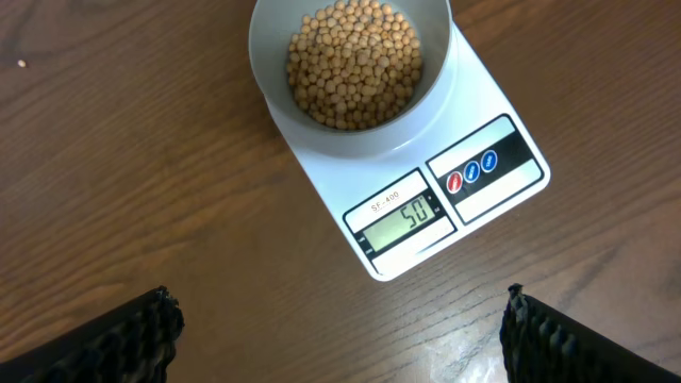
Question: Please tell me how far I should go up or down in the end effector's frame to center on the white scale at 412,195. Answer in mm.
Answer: 42 down

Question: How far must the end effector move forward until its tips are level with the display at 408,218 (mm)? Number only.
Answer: 151

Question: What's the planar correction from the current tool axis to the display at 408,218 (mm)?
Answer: 49 to the right and 58 down

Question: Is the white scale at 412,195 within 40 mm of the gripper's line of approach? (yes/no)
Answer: no

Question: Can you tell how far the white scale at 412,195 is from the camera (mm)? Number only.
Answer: 255

